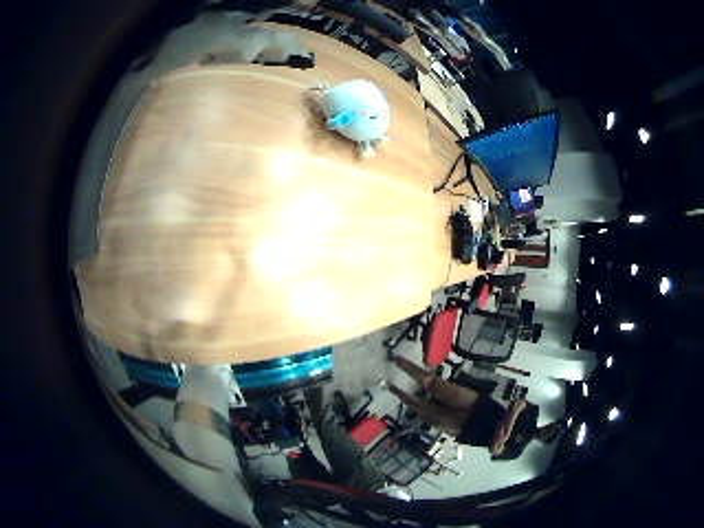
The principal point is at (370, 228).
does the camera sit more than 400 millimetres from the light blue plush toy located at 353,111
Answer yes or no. No.
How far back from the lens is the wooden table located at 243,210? 184 millimetres.
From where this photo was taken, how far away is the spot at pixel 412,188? 398 millimetres.
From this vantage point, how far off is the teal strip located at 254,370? 215 millimetres.
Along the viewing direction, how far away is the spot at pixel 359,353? 1167 millimetres.
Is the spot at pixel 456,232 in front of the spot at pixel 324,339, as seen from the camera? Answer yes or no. No.
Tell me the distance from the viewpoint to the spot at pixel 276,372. 240 millimetres.
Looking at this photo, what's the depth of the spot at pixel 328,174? 261 millimetres.
